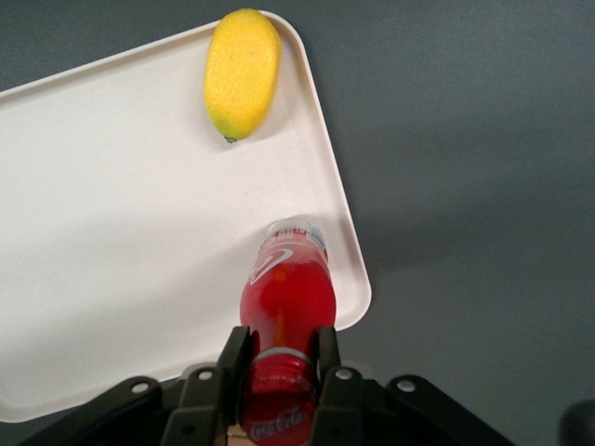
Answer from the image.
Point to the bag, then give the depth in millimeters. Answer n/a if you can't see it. n/a
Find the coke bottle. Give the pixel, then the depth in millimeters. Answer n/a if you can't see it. (287,293), 155 millimetres
